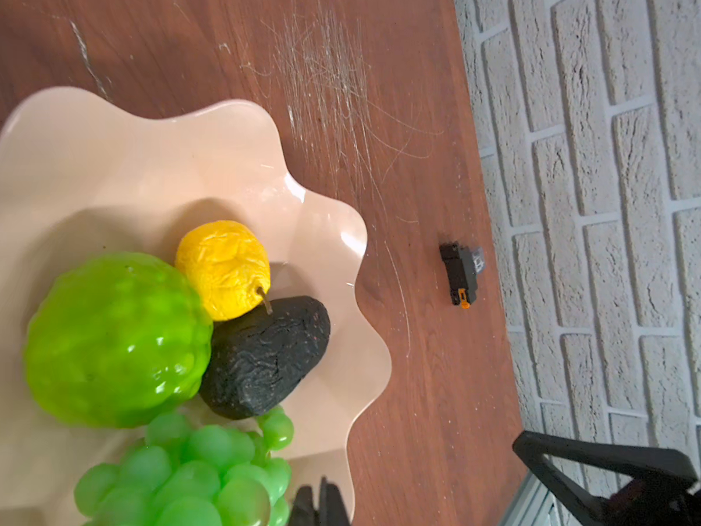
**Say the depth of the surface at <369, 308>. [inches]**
The camera is 14.8 inches from the surface at <369, 308>.

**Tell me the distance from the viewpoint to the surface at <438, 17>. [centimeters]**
It's 52.8 centimeters away.

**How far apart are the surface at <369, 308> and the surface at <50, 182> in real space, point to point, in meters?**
Somewhere around 0.271 meters.

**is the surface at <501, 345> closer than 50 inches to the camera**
yes

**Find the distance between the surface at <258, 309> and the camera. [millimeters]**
It's 223 millimeters away.

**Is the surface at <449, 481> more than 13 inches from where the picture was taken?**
yes

